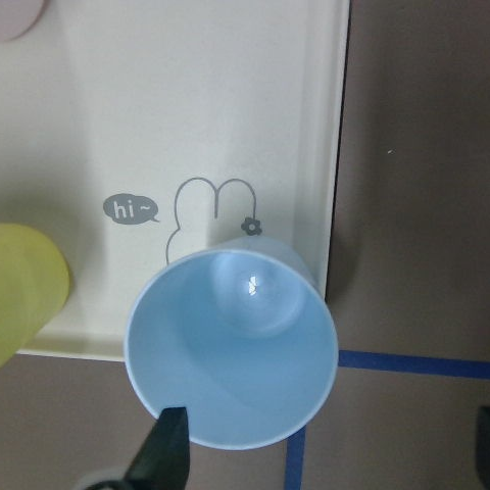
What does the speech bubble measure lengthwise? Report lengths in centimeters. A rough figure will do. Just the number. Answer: 3
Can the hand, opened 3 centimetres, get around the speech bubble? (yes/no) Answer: yes
